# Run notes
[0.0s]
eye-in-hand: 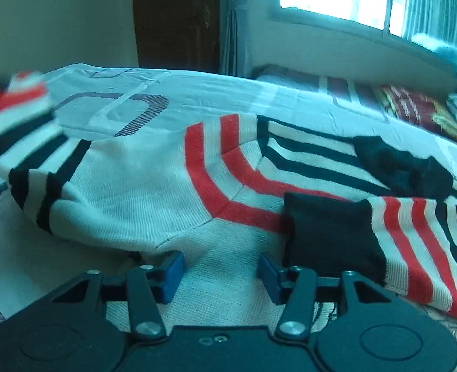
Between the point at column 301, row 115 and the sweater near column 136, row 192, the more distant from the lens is the point at column 301, row 115.
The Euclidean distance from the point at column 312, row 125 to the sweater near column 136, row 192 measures 26 centimeters.
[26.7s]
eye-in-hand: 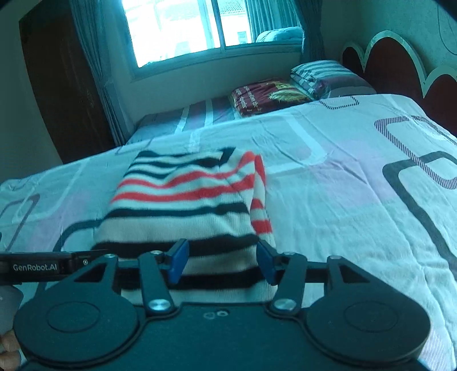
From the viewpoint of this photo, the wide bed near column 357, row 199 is 25 centimeters away.
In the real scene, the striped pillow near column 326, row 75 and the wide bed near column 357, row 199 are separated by 133 centimeters, point to point.
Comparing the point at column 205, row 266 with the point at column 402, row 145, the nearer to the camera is the point at column 205, row 266.
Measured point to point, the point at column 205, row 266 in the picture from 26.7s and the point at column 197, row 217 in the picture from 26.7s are 5 centimeters apart.
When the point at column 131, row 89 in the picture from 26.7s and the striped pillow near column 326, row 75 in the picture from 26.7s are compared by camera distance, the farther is the point at column 131, row 89 in the picture from 26.7s.
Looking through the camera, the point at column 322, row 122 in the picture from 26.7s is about 43 centimeters away.
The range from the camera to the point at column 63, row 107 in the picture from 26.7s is 164 centimeters.
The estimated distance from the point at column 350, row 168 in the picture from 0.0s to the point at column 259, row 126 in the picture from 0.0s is 11 centimeters.
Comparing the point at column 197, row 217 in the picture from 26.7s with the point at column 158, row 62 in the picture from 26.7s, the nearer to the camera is the point at column 197, row 217 in the picture from 26.7s.
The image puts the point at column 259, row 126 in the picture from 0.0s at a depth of 26 centimeters.
